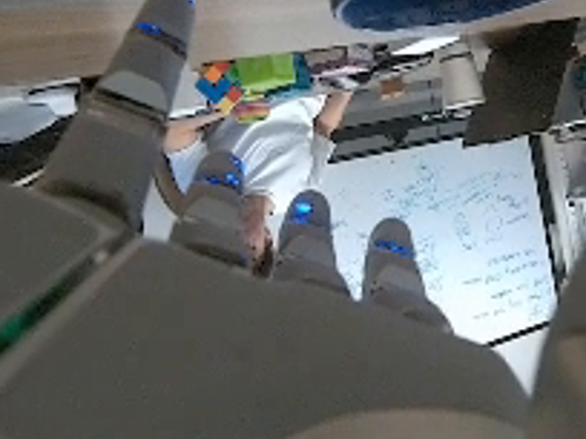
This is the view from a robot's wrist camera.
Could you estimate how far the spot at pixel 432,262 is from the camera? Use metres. approximately 2.31 meters
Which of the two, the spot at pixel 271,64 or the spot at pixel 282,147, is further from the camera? the spot at pixel 282,147
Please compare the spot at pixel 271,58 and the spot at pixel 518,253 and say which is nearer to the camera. the spot at pixel 271,58
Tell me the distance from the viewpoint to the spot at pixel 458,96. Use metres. approximately 1.10 meters
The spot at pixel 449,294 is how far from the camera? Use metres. approximately 2.33 meters
